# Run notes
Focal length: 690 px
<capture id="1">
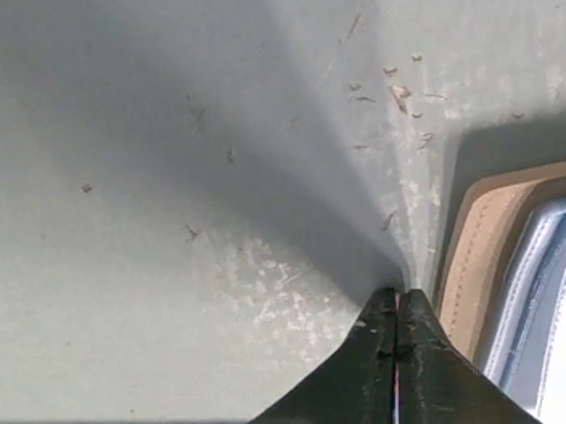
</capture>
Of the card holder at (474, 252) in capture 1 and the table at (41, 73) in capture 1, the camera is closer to the table.
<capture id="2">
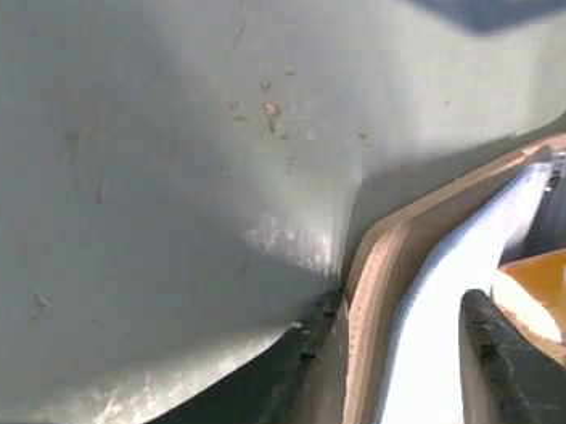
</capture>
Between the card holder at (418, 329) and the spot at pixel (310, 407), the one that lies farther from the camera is the card holder at (418, 329).
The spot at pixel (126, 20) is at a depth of 87 millimetres.
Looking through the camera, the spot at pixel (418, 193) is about 152 millimetres away.
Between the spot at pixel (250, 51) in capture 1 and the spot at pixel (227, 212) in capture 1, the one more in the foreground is the spot at pixel (250, 51) in capture 1.
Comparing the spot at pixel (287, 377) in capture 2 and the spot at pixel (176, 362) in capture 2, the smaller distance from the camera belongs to the spot at pixel (287, 377) in capture 2.
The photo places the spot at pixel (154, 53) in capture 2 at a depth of 92 millimetres.
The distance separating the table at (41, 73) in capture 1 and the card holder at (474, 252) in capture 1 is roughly 85 millimetres.
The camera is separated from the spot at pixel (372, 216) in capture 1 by 129 millimetres.
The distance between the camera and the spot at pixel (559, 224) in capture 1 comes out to 129 millimetres.
